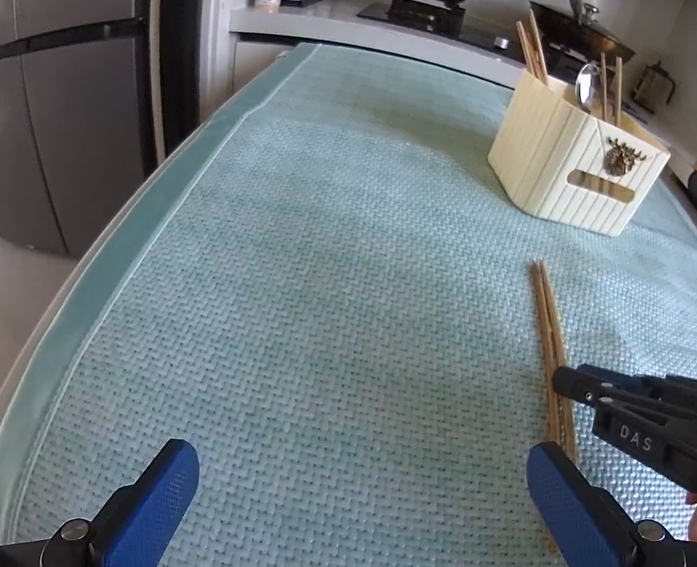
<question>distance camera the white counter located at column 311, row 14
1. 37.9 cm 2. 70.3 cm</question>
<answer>2</answer>
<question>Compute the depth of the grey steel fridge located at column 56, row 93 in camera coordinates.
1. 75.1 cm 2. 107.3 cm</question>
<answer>1</answer>
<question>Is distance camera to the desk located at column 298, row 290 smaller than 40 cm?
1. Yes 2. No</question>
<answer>1</answer>
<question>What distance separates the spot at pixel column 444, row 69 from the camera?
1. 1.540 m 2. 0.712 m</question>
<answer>2</answer>
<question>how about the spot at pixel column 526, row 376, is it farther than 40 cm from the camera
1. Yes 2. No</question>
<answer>2</answer>
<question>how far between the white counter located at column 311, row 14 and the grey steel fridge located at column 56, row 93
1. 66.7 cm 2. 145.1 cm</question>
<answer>1</answer>
